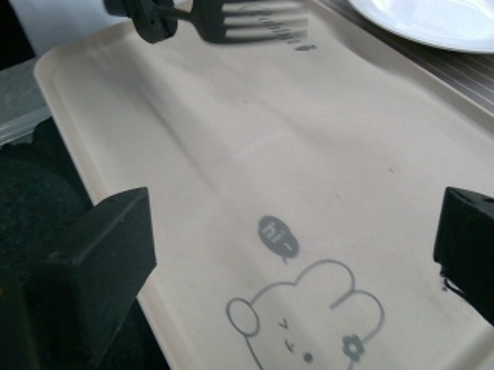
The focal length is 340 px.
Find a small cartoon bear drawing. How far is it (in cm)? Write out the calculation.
Pixel: (307, 322)
Endpoints: (250, 352), (374, 297)
Span in pixels = sqrt((374 - 250)^2 + (352 - 297)^2) = 136 px
True span: about 7.3 cm
Distance from the camera = focal length * true span / span in pixels = 340 * 7.3 / 136 = 18.2 cm
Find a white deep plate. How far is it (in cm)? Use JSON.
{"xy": [474, 26], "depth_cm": 31.4}
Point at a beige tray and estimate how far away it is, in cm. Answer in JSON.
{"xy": [320, 137], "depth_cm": 25.0}
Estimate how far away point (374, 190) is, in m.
0.22
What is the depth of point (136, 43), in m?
0.32
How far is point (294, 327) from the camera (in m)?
0.18
